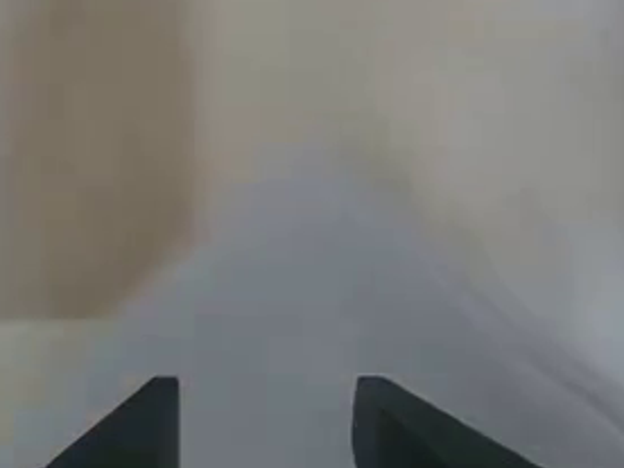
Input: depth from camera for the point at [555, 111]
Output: The point at [555, 111] appears at a camera distance of 15.2 centimeters.
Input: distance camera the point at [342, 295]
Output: The point at [342, 295] is at a depth of 14.4 centimeters.
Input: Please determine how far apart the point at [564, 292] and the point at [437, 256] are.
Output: The vector from the point at [564, 292] to the point at [437, 256] has a length of 2.3 centimeters.
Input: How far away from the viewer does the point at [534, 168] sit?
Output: The point at [534, 168] appears at a camera distance of 14.9 centimeters.
